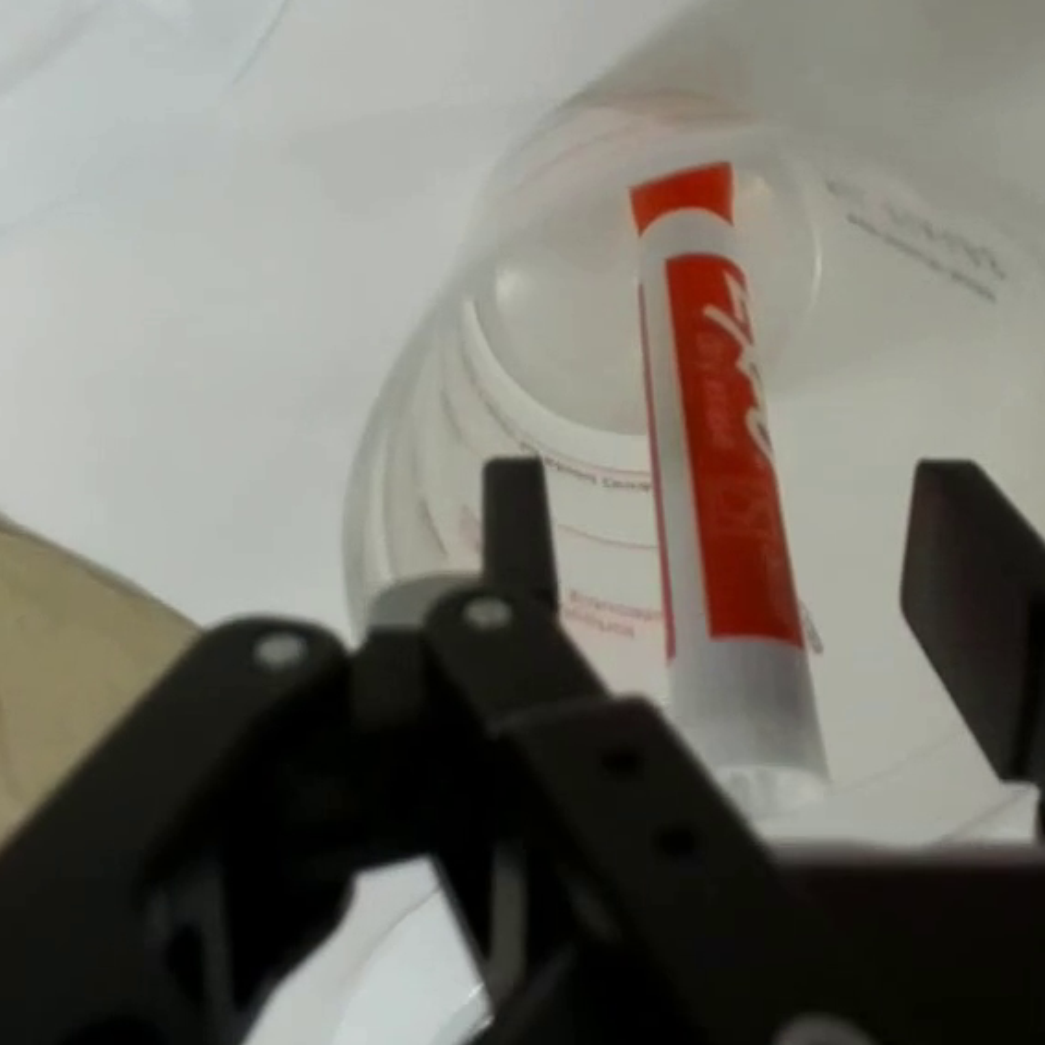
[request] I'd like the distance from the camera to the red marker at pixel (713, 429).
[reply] 19.1 cm
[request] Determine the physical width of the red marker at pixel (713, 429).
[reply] 1.7 cm
